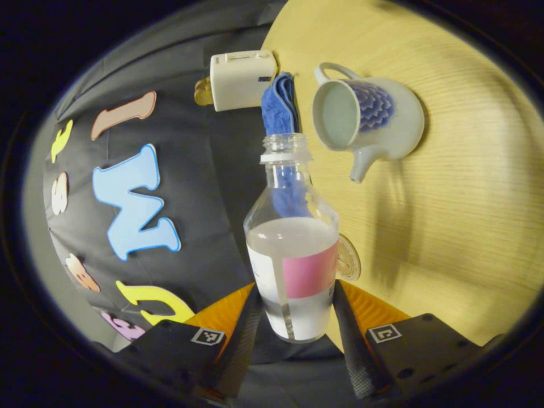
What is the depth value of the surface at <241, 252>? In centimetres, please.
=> 58.9cm or so.
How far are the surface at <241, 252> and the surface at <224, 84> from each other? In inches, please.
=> It comes to 22.6in.
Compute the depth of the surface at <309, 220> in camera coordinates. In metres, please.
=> The depth is 0.094m.
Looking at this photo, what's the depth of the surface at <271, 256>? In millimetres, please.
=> Estimated at 94mm.
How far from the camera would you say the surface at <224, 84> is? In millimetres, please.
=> 349mm, roughly.
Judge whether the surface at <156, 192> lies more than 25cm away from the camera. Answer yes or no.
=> yes
